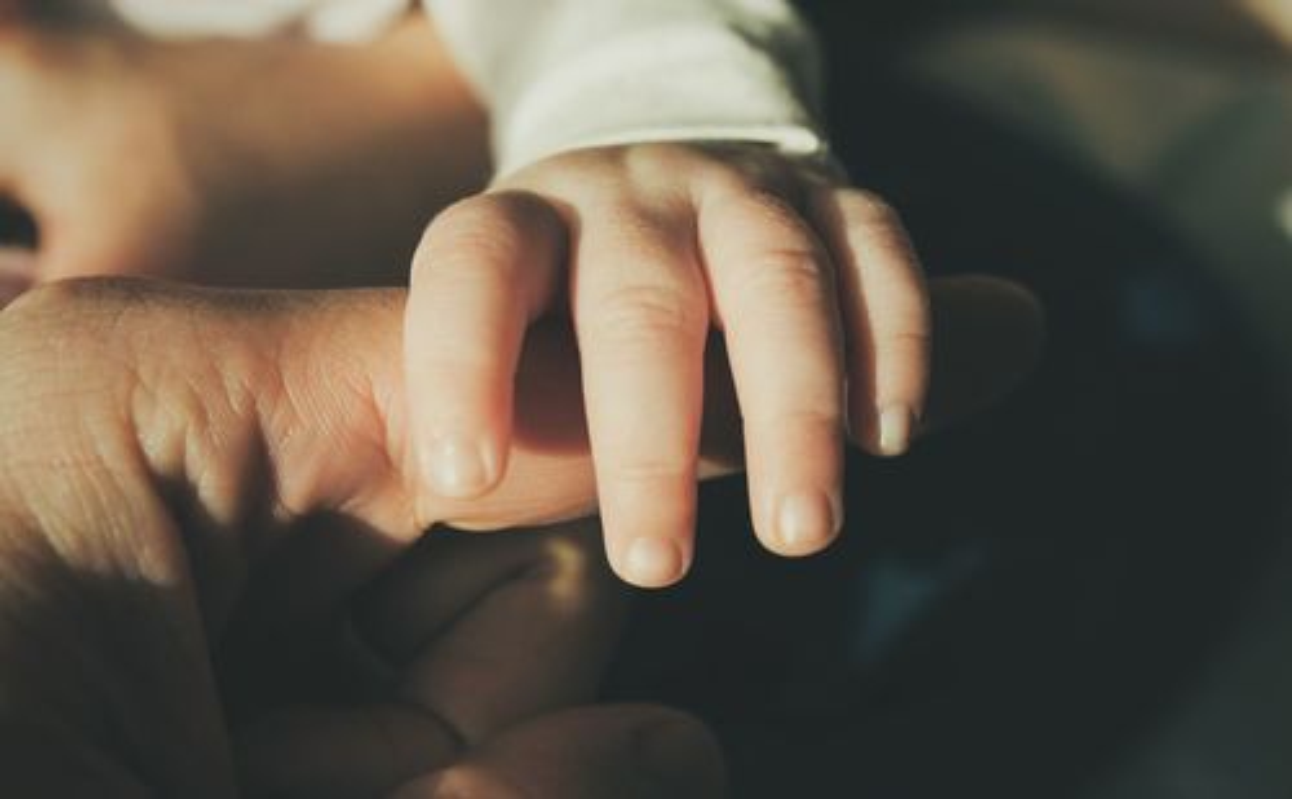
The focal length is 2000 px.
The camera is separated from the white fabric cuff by 27.7cm.
